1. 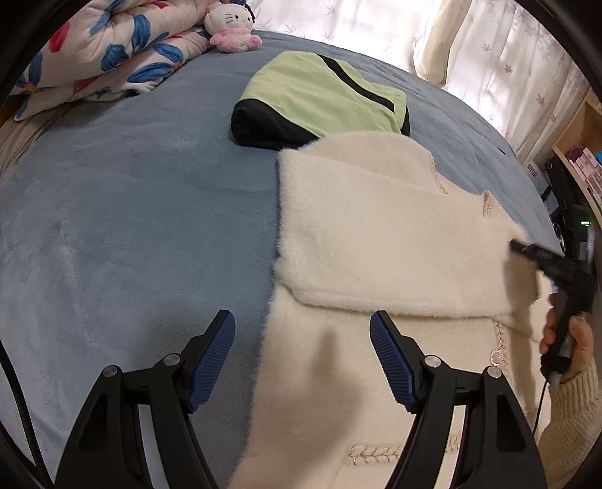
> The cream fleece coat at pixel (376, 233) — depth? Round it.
0.22 m
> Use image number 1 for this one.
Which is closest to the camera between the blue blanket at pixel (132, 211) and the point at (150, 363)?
the point at (150, 363)
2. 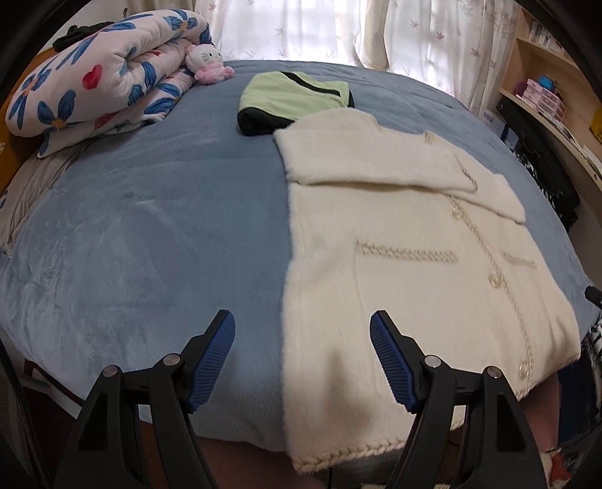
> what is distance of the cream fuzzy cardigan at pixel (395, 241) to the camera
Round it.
0.27 m
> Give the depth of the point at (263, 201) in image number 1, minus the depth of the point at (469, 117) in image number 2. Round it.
-0.49 m
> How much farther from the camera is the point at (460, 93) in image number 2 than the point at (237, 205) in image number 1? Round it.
0.69 m
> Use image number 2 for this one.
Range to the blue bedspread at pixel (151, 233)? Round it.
0.26 m
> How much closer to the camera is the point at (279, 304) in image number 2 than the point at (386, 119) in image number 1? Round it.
0.10 m
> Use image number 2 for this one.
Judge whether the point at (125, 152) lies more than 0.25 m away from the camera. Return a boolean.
true
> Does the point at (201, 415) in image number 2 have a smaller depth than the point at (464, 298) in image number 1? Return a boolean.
true
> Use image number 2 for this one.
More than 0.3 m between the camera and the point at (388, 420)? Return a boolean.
false
